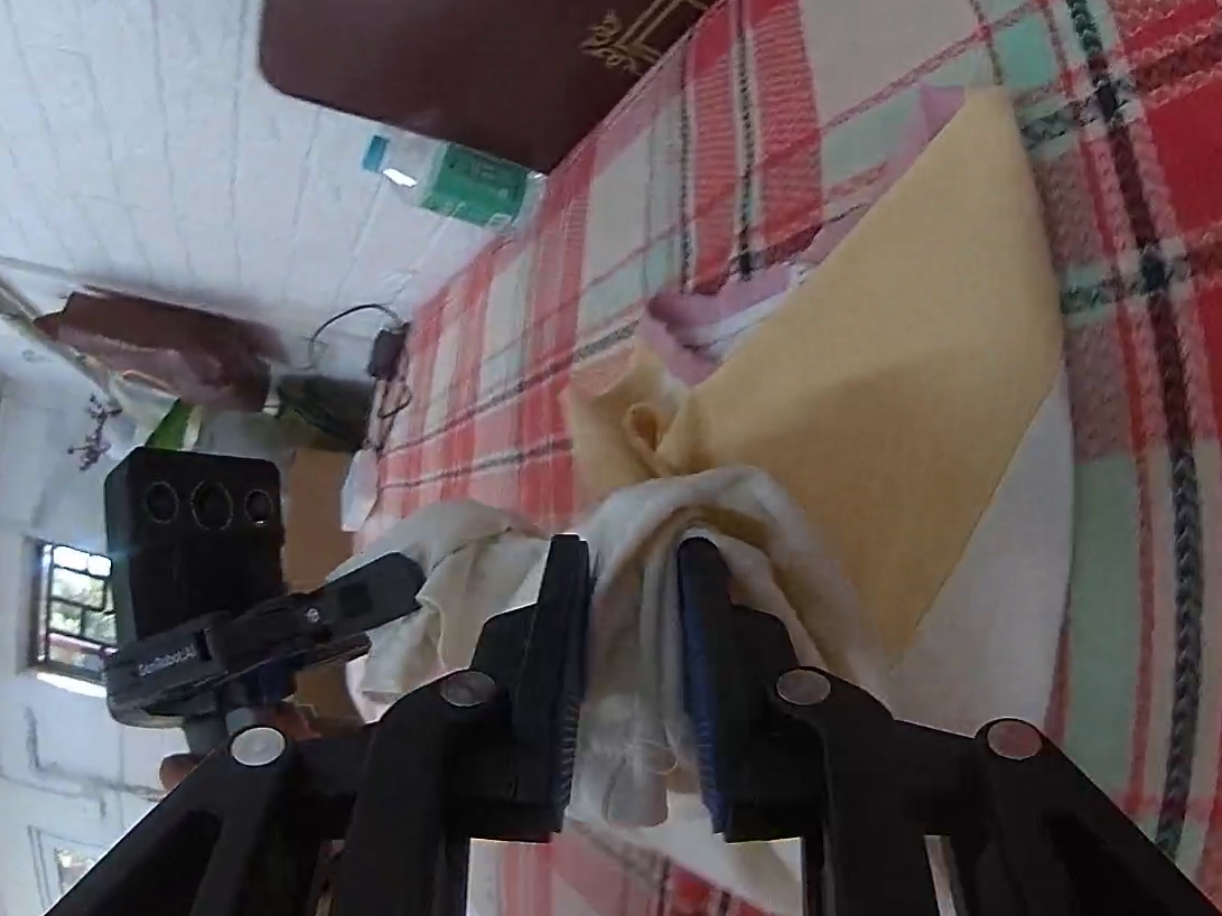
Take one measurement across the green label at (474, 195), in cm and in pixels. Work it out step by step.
Actual span ~ 5.6 cm
Opposite edges: (466, 221), (487, 156)
Apparent span = sqrt((487 - 466)**2 + (221 - 156)**2) = 68 px
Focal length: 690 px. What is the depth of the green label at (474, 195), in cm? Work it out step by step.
Distance = focal length * actual span / apparent span = 690 * 5.6 / 68 = 56.8 cm
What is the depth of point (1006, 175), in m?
0.149
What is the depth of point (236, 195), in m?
0.631
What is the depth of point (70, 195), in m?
0.611
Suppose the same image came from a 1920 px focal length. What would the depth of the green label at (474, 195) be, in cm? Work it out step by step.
Distance = focal length * actual span / apparent span = 1920 * 5.6 / 68 = 158.1 cm
